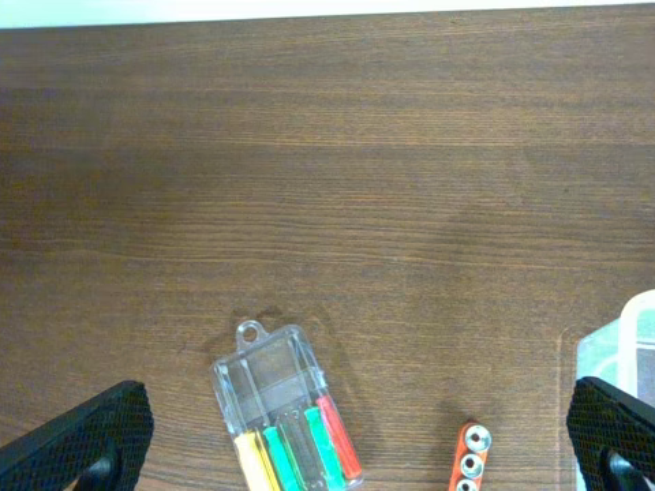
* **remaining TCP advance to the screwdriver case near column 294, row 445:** 13.8 cm
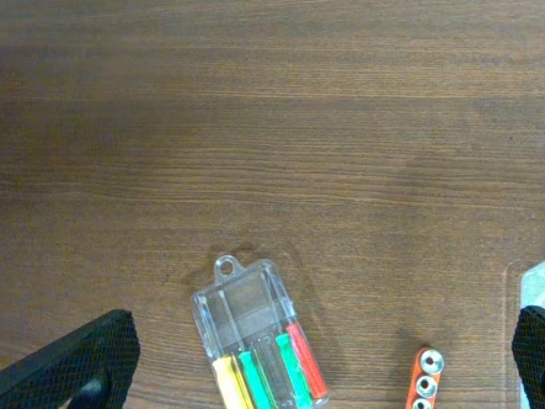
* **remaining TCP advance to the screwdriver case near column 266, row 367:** 13.8 cm
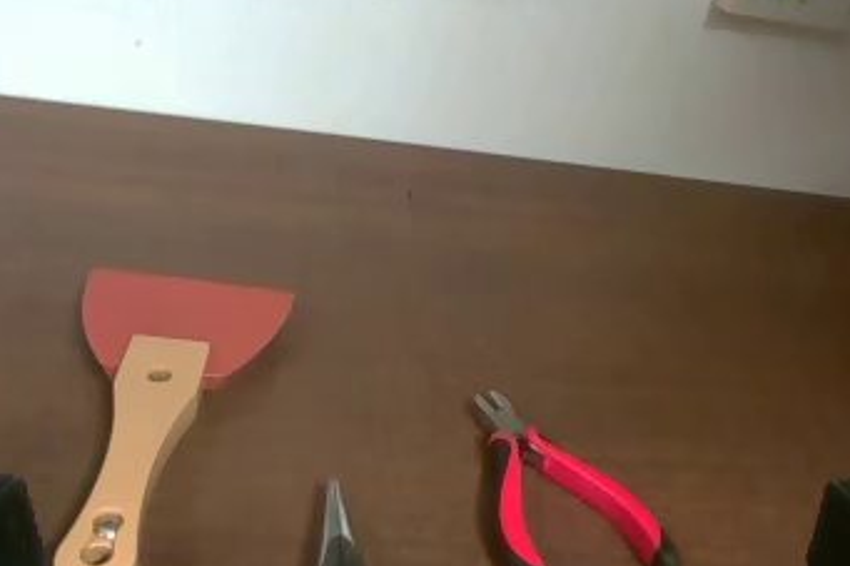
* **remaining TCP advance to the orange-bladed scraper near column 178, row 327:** 24.7 cm
